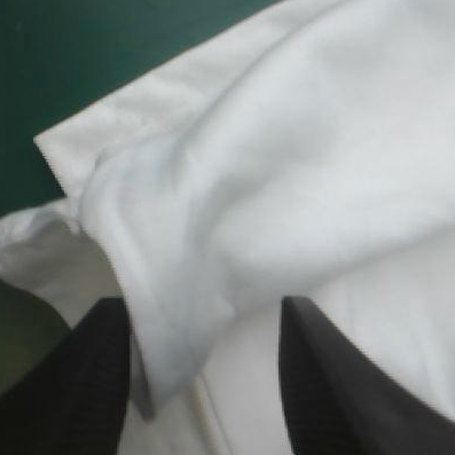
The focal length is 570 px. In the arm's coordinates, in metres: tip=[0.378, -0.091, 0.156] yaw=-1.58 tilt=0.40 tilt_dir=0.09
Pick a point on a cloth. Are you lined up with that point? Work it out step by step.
Cloth: pixel (359, 153)
Where the gripper would land: (216, 290)
Offset right in the picture ≈ 0.050 m
Offset up in the picture ≈ 0.044 m
Picture right, in the arm's axes = (cos(yaw), sin(yaw)) = (cos(-1.58), sin(-1.58)) = (-0.009, -1.000)
Picture up, in the arm's axes = (-sin(yaw), cos(yaw)) = (1.000, -0.009)
Move = offset right × picture right + offset up × picture up = 0.050 × (-0.009, -1.000) + 0.044 × (1.000, -0.009) = (0.044, -0.050) m
New position = tip + move = (0.378, -0.091) + (0.044, -0.050) = (0.422, -0.141) m
Length of the move = √(0.044² + (-0.050)²) = 0.067 m
Lined up (within 0.02 m)? 0.067 ≥ 0.02, so no
